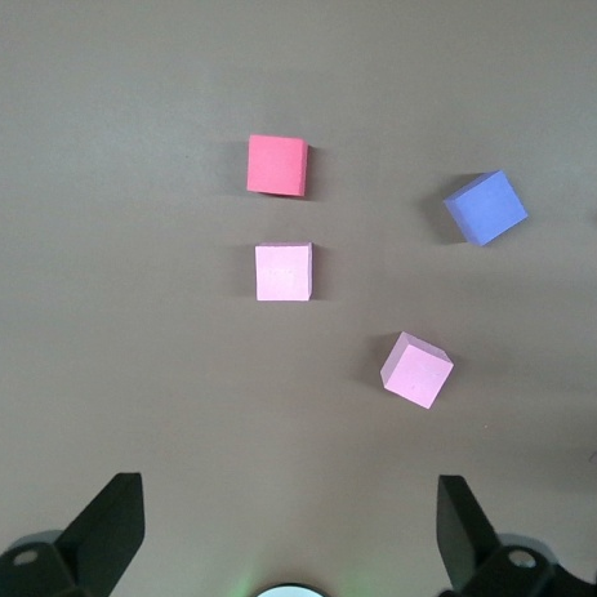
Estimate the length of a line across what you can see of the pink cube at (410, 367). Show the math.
Actual size ≈ 7.2 cm
Opposite edges: (389, 357), (443, 384)
Size in pixels = sqrt((443 - 389)^2 + (384 - 357)^2) = 60 px
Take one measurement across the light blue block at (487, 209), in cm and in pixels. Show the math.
Actual size ≈ 6.4 cm
Opposite edges: (470, 183), (502, 232)
Size in pixels = sqrt((502 - 470)^2 + (232 - 183)^2) = 59 px
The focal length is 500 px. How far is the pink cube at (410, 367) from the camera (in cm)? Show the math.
Distance = focal length * actual size / size in pixels = 500 * 7.2 / 60 = 60.0 cm
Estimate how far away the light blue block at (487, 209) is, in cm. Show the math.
Distance = focal length * actual size / size in pixels = 500 * 6.4 / 59 = 54.2 cm
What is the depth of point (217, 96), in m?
0.59
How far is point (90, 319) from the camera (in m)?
0.66
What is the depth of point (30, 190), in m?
0.62
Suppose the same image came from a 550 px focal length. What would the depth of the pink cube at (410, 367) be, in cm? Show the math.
Distance = focal length * actual size / size in pixels = 550 * 7.2 / 60 = 66.0 cm
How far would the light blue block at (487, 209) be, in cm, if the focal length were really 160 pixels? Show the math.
Distance = focal length * actual size / size in pixels = 160 * 6.4 / 59 = 17.4 cm
